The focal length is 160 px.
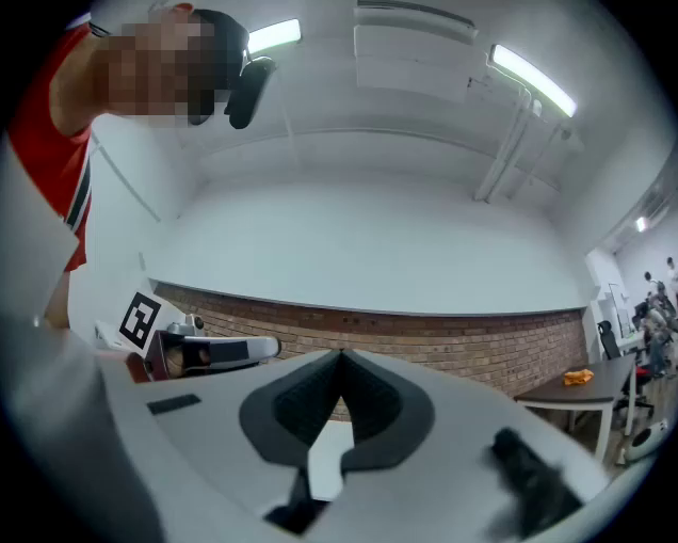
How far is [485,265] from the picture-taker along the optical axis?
108.8 centimetres

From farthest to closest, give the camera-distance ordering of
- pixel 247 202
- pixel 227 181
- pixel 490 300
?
pixel 227 181 → pixel 247 202 → pixel 490 300

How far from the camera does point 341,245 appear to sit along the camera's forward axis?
48.45 inches

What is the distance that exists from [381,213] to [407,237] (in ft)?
1.091

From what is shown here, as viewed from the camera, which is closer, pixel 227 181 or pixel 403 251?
pixel 403 251

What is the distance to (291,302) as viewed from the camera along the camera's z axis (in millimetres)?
1048

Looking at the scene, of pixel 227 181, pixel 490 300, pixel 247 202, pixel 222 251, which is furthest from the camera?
pixel 227 181

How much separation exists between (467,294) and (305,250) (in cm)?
127.2

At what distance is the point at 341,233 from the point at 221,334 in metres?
1.275

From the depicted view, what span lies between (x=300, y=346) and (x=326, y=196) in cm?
135.9

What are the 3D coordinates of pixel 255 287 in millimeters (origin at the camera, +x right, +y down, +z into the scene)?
(-612, 118, 1100)

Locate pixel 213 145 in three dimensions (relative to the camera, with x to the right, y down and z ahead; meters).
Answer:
(-1.650, -1.638, 1.462)

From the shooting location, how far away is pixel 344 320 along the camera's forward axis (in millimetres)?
1098

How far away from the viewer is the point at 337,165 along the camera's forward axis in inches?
69.31

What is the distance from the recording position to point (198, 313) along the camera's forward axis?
1.153 meters

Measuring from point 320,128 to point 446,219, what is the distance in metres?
1.619

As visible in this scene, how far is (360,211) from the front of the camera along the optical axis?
4.604 feet

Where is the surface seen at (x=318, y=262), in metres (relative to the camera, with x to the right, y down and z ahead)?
(-0.152, -0.062, 1.169)

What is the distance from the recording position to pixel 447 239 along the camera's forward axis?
122.5 centimetres

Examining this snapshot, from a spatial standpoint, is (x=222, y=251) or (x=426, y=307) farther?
(x=222, y=251)

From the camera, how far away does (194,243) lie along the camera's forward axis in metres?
1.360

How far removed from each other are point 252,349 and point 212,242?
5.578 feet
